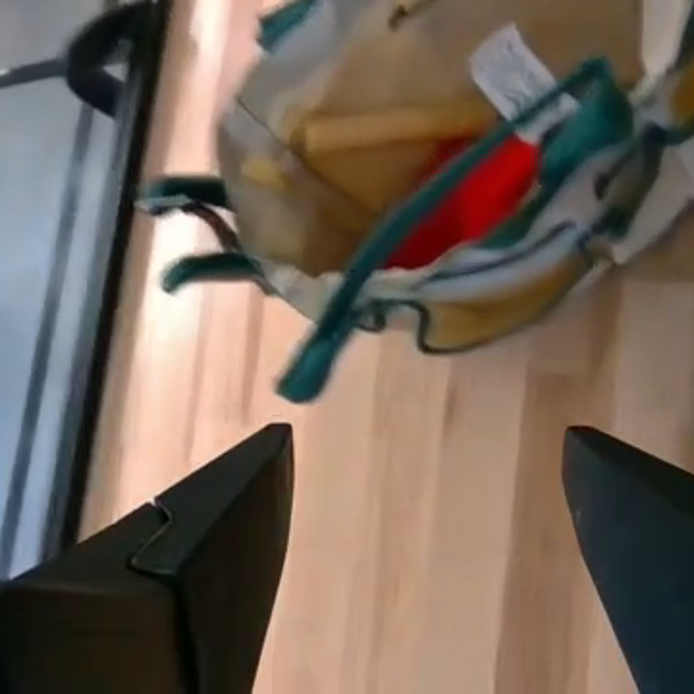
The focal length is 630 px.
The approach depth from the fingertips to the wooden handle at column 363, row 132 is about 0.179 metres.
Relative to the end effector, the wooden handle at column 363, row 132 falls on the left.
